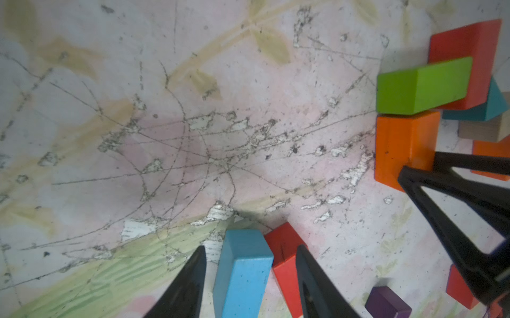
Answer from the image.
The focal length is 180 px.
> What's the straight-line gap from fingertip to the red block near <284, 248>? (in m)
0.046
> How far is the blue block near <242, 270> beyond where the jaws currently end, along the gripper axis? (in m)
0.009
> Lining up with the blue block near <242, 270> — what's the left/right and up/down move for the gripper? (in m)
0.006 left / 0.024 down
